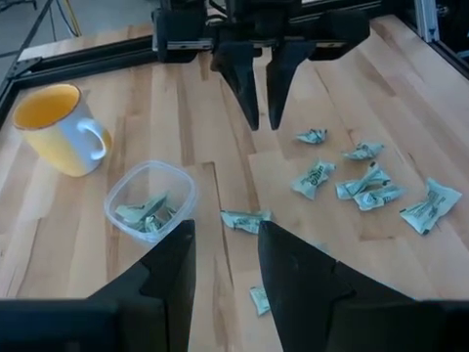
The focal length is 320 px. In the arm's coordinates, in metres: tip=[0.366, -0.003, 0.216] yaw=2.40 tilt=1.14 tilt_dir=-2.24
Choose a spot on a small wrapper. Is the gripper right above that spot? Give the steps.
Small wrapper: at (423, 214)
Going straight down, the gripper lands: below the picture
Error right in the picture: about 0.183 m
Error up in the picture: about 0.129 m
Picture right, in the arm's axes = (cos(yaw), sin(yaw)) = (cos(2.40), sin(2.40)) = (-0.737, 0.675)
Picture up, in the arm's axes = (-sin(yaw), cos(yaw)) = (-0.675, -0.737)
Move = error right * picture right + error up * picture up = 0.183 * (-0.737, 0.675) + 0.129 * (-0.675, -0.737) = (-0.222, 0.028) m
Goal = tip + move = (0.366, -0.003) + (-0.222, 0.028) = (0.144, 0.025) m
Length of the move = sqrt((-0.222)^2 + 0.028^2) = 0.224 m
Lined up (within 0.02 m)? 0.224 >= 0.02, so no
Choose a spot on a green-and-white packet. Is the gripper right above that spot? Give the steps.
Green-and-white packet: at (349, 187)
Going straight down, the gripper lands: below the picture
Error right in the picture: about 0.124 m
Error up in the picture: about 0.172 m
Picture right, in the arm's axes = (cos(yaw), sin(yaw)) = (cos(2.40), sin(2.40)) = (-0.737, 0.675)
Picture up, in the arm's axes = (-sin(yaw), cos(yaw)) = (-0.675, -0.737)
Move = error right * picture right + error up * picture up = 0.124 * (-0.737, 0.675) + 0.172 * (-0.675, -0.737) = (-0.207, -0.043) m
Goal = tip + move = (0.366, -0.003) + (-0.207, -0.043) = (0.159, -0.046) m
Length of the move = sqrt((-0.207)^2 + (-0.043)^2) = 0.211 m
Lined up (within 0.02 m)? 0.211 >= 0.02, so no
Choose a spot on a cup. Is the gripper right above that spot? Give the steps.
Cup: at (69, 138)
Going straight down, the gripper lands: below the picture
Error right in the picture: about -0.184 m
Error up in the picture: about 0.233 m
Picture right, in the arm's axes = (cos(yaw), sin(yaw)) = (cos(2.40), sin(2.40)) = (-0.737, 0.675)
Picture up, in the arm's axes = (-sin(yaw), cos(yaw)) = (-0.675, -0.737)
Move = error right * picture right + error up * picture up = -0.184 * (-0.737, 0.675) + 0.233 * (-0.675, -0.737) = (-0.022, -0.296) m
Goal = tip + move = (0.366, -0.003) + (-0.022, -0.296) = (0.344, -0.299) m
Length of the move = sqrt((-0.022)^2 + (-0.296)^2) = 0.297 m
Lined up (within 0.02 m)? 0.297 >= 0.02, so no
